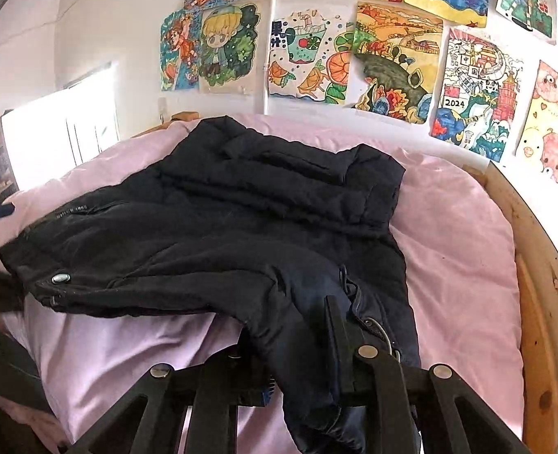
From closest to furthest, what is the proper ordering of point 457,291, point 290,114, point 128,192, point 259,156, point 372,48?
point 457,291, point 128,192, point 259,156, point 372,48, point 290,114

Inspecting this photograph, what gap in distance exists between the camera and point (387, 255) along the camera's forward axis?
327 millimetres

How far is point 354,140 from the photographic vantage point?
657 mm

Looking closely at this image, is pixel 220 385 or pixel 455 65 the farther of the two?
pixel 455 65

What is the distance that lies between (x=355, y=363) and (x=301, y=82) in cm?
80.4

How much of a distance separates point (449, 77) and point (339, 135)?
0.384 m

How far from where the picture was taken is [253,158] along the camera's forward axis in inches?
18.09

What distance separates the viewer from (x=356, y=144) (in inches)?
25.15

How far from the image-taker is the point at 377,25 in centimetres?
50.9

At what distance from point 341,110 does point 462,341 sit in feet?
2.291

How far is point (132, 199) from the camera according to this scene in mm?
374

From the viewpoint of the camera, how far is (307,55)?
2.131 feet

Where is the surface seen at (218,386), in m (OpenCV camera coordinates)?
(-0.019, 0.046, 0.062)

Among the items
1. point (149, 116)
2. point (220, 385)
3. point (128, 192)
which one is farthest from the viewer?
point (149, 116)

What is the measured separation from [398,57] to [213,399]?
2.602 ft

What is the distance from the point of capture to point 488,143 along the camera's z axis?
20.94 inches

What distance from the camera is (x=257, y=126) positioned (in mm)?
653

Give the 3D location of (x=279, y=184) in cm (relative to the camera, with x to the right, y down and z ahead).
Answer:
(0.0, -6.8, 40.0)

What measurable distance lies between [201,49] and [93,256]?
926 millimetres

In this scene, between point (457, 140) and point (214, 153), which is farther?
point (457, 140)

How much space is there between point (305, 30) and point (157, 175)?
1.988 ft

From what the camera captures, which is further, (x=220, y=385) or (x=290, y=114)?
(x=290, y=114)

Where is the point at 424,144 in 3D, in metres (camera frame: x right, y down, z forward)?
(0.428, -0.253, 0.646)
